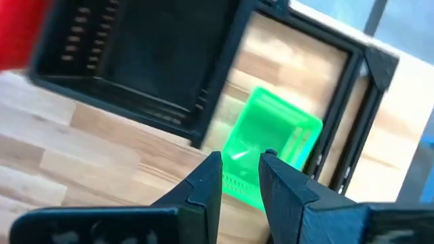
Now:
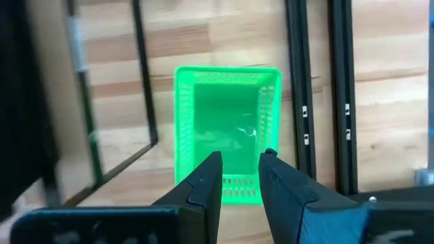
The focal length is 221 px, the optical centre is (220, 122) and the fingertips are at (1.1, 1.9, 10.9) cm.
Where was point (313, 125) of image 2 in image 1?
[320, 172]
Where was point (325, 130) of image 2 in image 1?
[326, 178]
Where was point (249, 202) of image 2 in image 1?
[258, 206]
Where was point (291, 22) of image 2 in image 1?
[339, 93]
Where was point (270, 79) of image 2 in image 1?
[311, 126]
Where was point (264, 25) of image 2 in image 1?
[318, 86]
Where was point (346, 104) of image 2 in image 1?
[348, 167]
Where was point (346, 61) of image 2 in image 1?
[361, 138]
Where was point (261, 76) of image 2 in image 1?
[306, 119]
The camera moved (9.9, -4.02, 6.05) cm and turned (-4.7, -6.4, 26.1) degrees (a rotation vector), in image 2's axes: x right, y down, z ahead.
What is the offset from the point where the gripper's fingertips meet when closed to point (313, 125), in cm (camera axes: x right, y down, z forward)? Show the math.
In image 1: (320, 172)
Lens distortion: small
Corrected for the turn = (320, 172) rotated by (4.7, 6.4, -26.1) degrees = (359, 99)
Parallax in x = 359 - 313 = 46 px
Pixels from centre = 359 - 220 = 139 px
Depth = (focal length * move right - pixels from centre * move ahead) / parallax = (221 * 9.9 - 139 * 6.05) / 46 = (2187.9 - 840.95) / 46 = 1346.95 / 46 = 29.3 cm
Right of the camera = (x - centre x) * depth / focal length = (313 - 220) * 29.3 / 221 = 12.3 cm
Down from the camera = (y - centre y) * depth / focal length = (125 - 122) * 29.3 / 221 = 0.4 cm
Offset = (right, down, depth) - fingertips = (12.3, 0.4, 29.3) - (1.1, 1.9, 10.9) = (11.2, -1.5, 18.4) cm
Between the fingers? no
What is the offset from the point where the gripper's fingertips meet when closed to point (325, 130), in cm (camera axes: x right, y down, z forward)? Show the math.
In image 1: (326, 178)
Lens distortion: small
Corrected for the turn = (326, 178) rotated by (4.7, 6.4, -26.1) degrees = (367, 102)
Parallax in x = 367 - 325 = 42 px
Pixels from centre = 367 - 220 = 147 px
Depth = (focal length * move right - pixels from centre * move ahead) / parallax = (221 * 9.9 - 147 * 6.05) / 42 = (2187.9 - 889.35) / 42 = 1298.55 / 42 = 30.9 cm
Right of the camera = (x - centre x) * depth / focal length = (325 - 220) * 30.9 / 221 = 14.7 cm
Down from the camera = (y - centre y) * depth / focal length = (130 - 122) * 30.9 / 221 = 1.1 cm
Offset = (right, down, depth) - fingertips = (14.7, 1.1, 30.9) - (1.1, 1.9, 10.9) = (13.6, -0.8, 20.0) cm
Between the fingers? no
